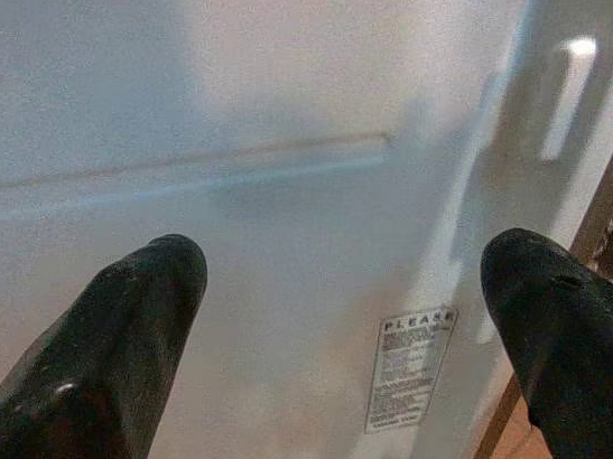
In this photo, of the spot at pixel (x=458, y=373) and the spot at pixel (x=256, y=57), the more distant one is the spot at pixel (x=458, y=373).
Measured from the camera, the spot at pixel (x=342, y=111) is 14.2 cm away.
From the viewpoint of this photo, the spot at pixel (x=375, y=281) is 19.1 cm away.
